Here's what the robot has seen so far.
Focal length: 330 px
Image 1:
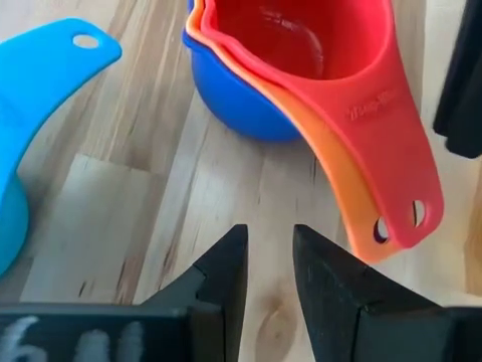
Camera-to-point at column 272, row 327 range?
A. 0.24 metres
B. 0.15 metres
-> B.
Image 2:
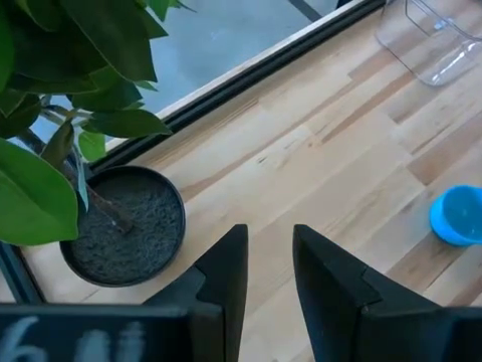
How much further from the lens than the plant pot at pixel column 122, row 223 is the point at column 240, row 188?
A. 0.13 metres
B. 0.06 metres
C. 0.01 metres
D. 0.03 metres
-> A.
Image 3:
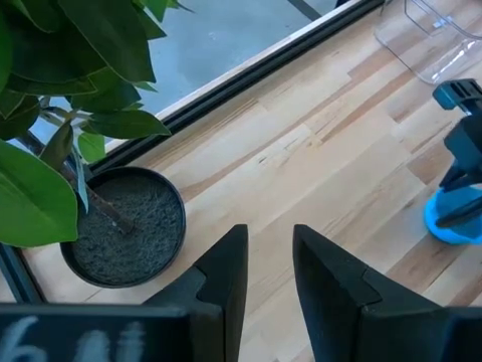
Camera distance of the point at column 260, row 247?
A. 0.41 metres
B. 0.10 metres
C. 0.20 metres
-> A.
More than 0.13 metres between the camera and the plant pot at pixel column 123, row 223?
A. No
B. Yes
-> B.
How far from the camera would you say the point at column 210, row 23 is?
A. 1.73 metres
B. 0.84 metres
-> A.
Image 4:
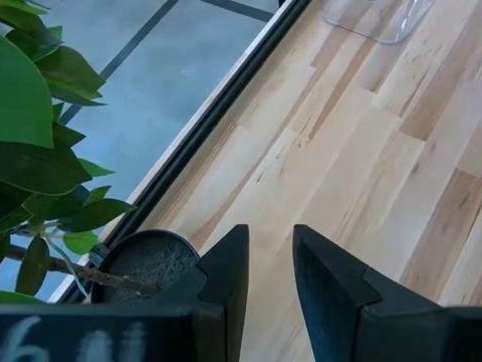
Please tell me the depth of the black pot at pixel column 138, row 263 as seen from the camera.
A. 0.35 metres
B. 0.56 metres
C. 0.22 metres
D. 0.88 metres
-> A.
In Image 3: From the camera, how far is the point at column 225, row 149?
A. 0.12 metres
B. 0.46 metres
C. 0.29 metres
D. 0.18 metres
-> B.
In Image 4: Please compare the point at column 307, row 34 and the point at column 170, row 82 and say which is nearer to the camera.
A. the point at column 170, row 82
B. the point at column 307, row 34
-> B.
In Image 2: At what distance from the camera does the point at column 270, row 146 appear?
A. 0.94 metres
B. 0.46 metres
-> B.
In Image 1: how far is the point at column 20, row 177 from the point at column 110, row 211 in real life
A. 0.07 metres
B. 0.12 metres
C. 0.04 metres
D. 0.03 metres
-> C.
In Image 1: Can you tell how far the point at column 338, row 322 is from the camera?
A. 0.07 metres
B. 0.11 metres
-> A.
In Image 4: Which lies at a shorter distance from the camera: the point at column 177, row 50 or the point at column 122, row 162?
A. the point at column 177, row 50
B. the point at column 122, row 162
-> B.
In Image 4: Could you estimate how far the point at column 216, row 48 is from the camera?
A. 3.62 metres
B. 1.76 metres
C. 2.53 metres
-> B.
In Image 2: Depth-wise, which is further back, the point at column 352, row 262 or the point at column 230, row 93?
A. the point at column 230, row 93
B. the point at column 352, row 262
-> A.
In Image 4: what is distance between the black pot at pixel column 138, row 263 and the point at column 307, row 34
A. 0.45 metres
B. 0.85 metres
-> A.
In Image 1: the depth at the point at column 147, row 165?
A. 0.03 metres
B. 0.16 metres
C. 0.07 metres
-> B.
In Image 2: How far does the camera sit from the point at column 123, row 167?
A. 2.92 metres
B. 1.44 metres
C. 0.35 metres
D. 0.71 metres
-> C.
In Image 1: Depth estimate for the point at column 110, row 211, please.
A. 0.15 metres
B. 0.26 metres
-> A.
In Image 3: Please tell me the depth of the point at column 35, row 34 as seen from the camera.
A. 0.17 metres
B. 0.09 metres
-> B.
